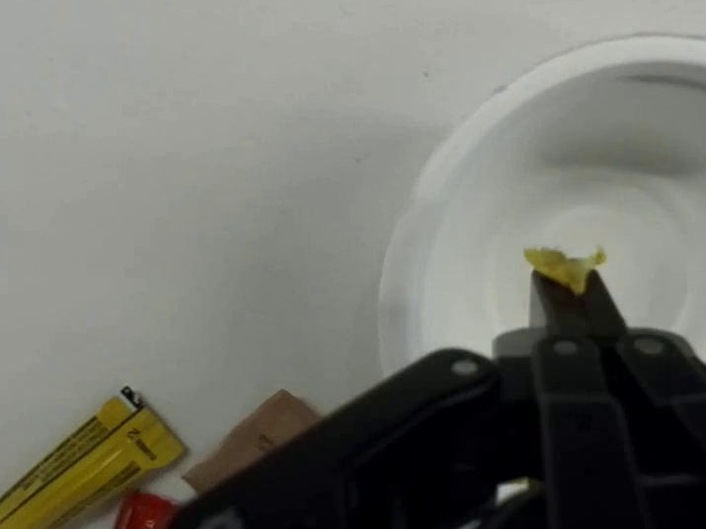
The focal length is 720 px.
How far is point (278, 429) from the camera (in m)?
0.252
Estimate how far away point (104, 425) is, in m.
0.244
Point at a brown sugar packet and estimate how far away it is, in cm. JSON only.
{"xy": [282, 416], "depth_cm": 25.1}
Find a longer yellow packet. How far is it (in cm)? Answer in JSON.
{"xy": [120, 446], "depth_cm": 24.3}
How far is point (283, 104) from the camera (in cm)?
24.1
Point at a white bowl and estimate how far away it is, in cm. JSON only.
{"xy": [660, 150], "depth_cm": 24.2}
